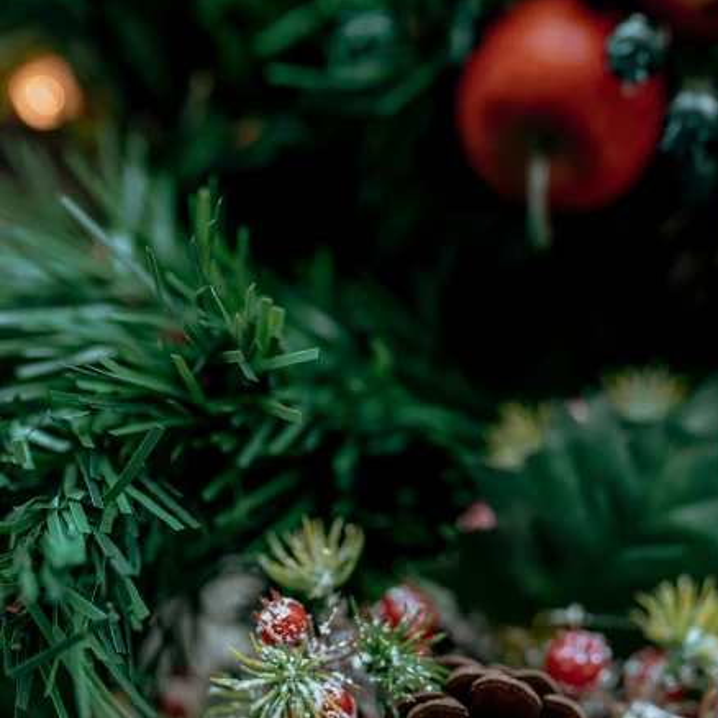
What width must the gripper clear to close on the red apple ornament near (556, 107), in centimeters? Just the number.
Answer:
4
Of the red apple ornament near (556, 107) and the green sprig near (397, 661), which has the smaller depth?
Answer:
green sprig
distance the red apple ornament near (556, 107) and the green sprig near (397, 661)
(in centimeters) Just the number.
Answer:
12
